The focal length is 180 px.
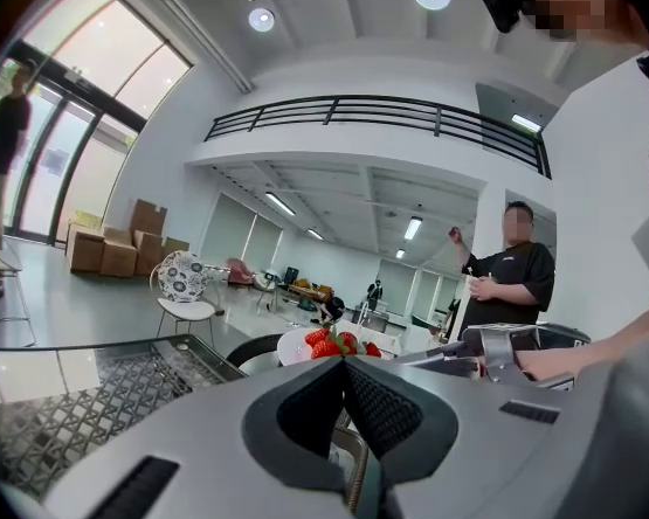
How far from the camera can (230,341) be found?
1555 mm

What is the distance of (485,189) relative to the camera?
3.736 ft

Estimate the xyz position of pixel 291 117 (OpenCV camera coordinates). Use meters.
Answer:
(-0.487, -1.990, 2.113)

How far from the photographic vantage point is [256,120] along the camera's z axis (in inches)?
91.25

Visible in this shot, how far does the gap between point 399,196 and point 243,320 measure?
2954 millimetres

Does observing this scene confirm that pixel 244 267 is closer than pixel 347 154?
No

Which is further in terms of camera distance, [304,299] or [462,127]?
[304,299]

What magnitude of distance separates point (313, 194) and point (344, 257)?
7.292 ft

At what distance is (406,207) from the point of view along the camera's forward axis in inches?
99.32

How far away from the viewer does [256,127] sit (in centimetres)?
230.2

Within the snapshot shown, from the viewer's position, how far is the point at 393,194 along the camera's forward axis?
2.363 meters

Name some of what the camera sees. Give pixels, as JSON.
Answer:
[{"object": "plate", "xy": [296, 347]}]

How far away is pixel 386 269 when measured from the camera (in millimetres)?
4734

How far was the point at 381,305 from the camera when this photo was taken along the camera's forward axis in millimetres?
4562

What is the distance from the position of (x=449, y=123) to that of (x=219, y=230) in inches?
175.47

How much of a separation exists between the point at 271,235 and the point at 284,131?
335.4 centimetres

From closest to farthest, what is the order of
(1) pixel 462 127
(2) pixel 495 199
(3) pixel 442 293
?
(2) pixel 495 199, (1) pixel 462 127, (3) pixel 442 293

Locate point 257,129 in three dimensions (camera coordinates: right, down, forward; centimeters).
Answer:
(-102.4, -196.1, 227.9)
